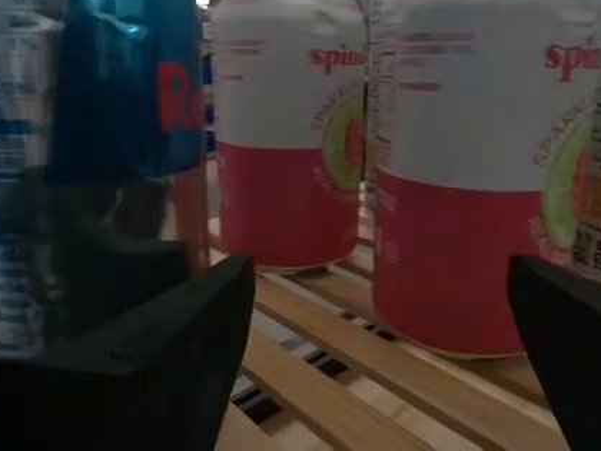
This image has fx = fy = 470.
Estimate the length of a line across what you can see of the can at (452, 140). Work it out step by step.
Physical size ≈ 5.6 cm
Edges: (384, 134), (579, 152)
Size in pixels = √((579 - 384)² + (152 - 134)²) = 196 px
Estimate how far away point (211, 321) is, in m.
0.079
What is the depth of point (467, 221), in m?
0.131
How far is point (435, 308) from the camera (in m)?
0.142
